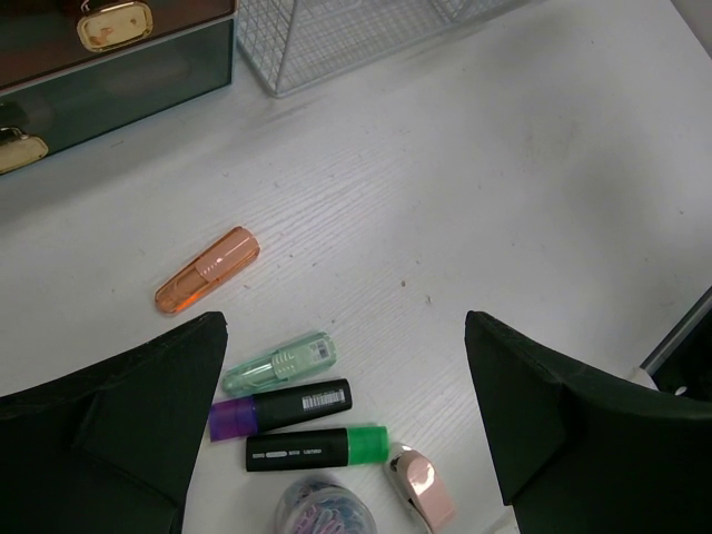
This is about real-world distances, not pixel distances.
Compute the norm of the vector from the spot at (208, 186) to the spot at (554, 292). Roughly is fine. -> 33cm.
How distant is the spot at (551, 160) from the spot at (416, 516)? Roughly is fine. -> 36cm.
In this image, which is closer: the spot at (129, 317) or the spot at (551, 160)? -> The spot at (129, 317).
